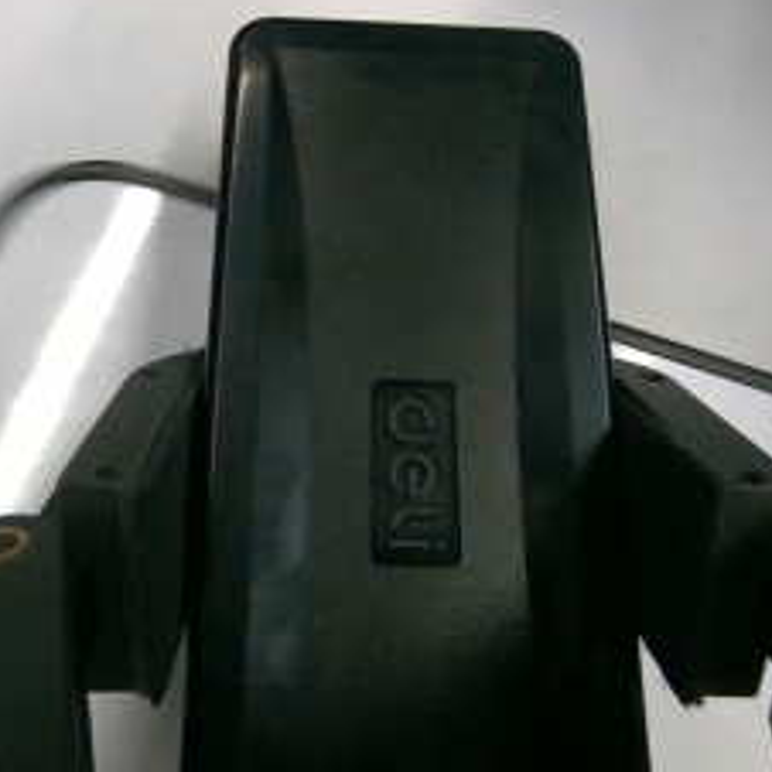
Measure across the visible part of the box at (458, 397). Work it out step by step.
Physical size ≈ 4.4 cm
Edges: (208, 393), (604, 400)
Apparent size = sqrt((604 - 208)^2 + (400 - 393)^2) = 396 px
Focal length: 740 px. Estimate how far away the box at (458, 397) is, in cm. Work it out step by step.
Depth = focal length * physical size / apparent size = 740 * 4.4 / 396 = 8.2 cm
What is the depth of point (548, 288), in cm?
8.5
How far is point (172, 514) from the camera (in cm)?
7.3
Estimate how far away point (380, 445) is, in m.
0.079
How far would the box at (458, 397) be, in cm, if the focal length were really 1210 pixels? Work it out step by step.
Depth = focal length * physical size / apparent size = 1210 * 4.4 / 396 = 13.4 cm
